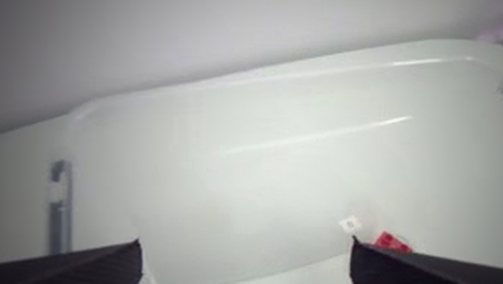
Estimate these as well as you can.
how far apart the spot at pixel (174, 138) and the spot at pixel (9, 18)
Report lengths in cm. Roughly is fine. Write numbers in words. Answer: thirty centimetres
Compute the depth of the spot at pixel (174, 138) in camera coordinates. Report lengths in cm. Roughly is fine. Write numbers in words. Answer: twenty-one centimetres
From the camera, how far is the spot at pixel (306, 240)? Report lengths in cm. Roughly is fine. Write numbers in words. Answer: thirty centimetres
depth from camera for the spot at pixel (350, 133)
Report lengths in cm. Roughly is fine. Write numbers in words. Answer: twenty-five centimetres
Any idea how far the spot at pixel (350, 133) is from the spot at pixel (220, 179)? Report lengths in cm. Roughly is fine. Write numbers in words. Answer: nine centimetres
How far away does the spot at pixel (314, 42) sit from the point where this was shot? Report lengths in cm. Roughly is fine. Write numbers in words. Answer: fifty-seven centimetres
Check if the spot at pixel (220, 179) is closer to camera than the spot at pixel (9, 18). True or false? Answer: true
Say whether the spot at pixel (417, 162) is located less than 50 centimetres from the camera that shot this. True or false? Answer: true
